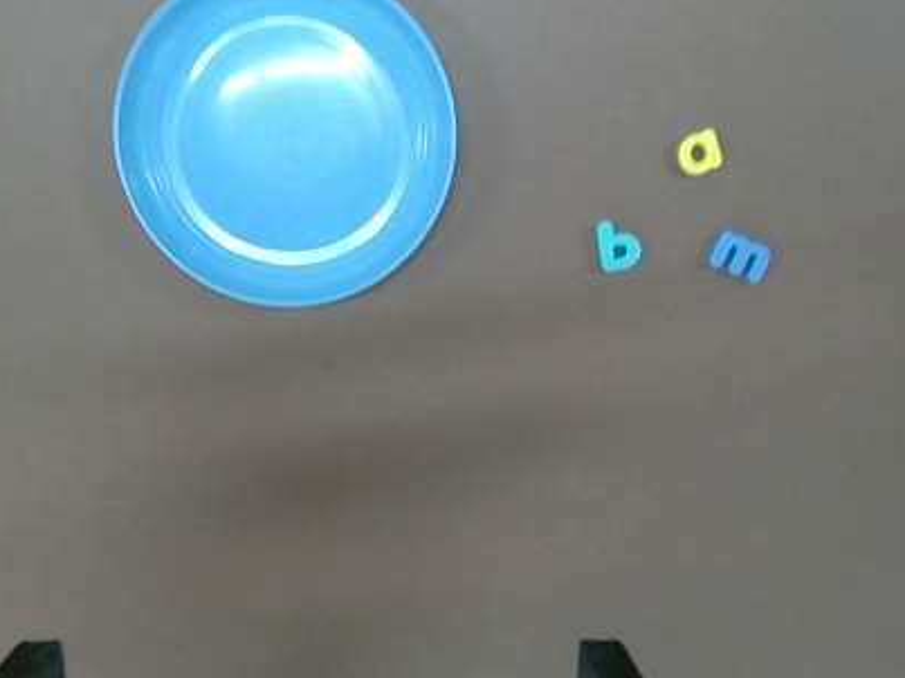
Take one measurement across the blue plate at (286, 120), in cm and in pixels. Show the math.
Actual size ≈ 19.7 cm
Edges: (115, 132), (454, 132)
Size in pixels = 454 − 115 = 339 px
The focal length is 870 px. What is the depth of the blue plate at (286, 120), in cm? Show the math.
Distance = focal length × actual size ÷ size in pixels = 870 × 19.7 ÷ 339 = 50.6 cm
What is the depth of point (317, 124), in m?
0.520
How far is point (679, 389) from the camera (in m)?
0.567
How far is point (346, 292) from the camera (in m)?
0.524
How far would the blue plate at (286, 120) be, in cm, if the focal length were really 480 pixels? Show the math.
Distance = focal length × actual size ÷ size in pixels = 480 × 19.7 ÷ 339 = 27.9 cm
